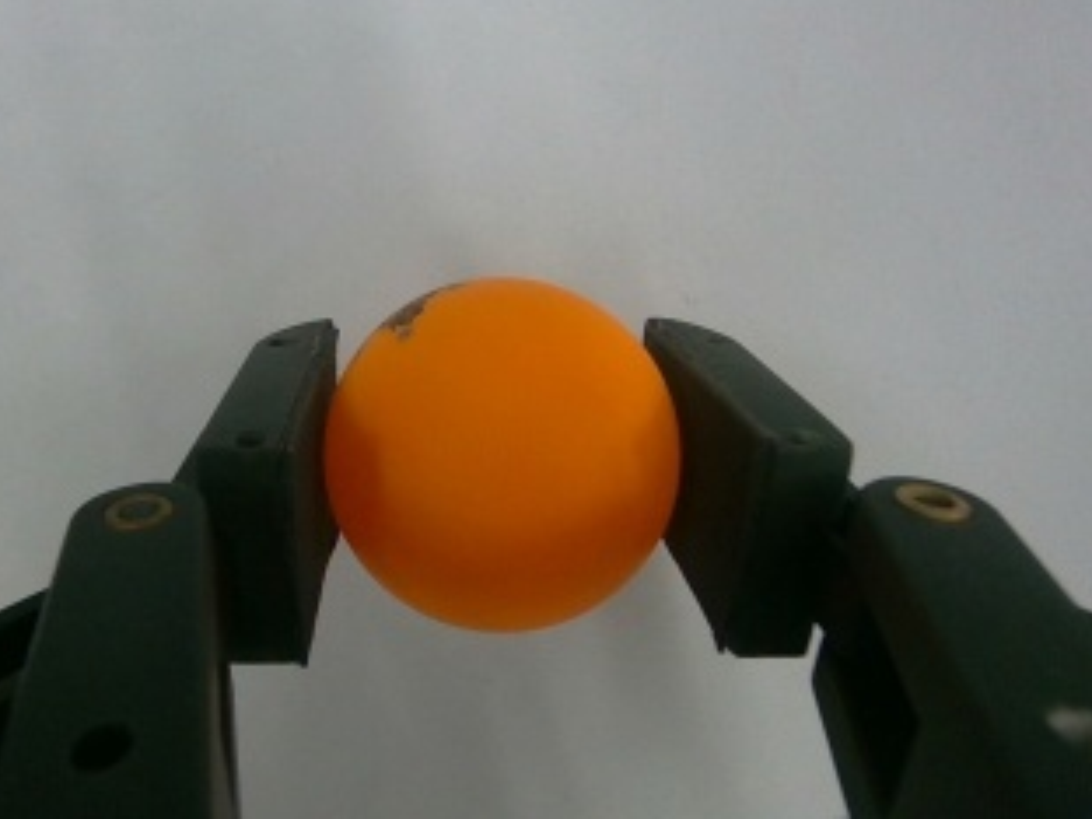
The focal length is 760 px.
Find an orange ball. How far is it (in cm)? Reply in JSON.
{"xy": [502, 435], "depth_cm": 8.2}
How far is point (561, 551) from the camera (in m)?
0.083
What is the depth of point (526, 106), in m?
0.130
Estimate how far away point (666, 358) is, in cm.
9.7
